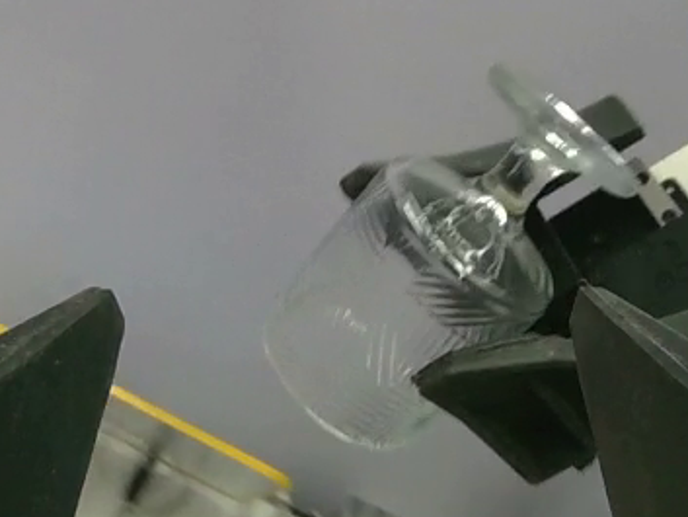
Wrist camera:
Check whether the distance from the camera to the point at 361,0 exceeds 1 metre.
no
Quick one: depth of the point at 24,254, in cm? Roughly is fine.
79 centimetres
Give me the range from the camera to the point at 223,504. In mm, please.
805 millimetres
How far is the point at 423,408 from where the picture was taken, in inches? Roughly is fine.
9 inches
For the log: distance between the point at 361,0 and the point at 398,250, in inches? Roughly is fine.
17 inches
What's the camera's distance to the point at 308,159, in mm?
679 millimetres
